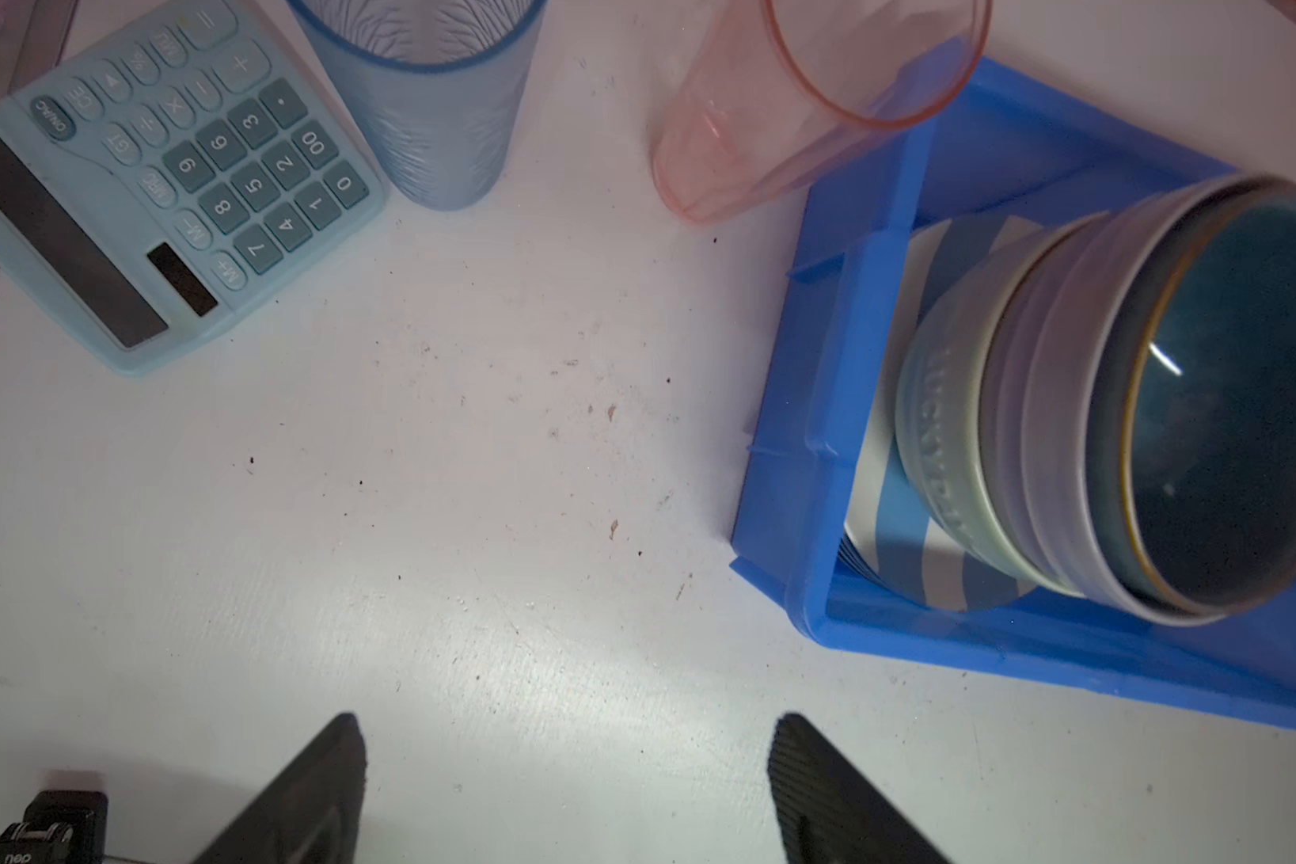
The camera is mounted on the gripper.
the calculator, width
146 mm

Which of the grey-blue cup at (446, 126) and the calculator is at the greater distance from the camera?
the calculator

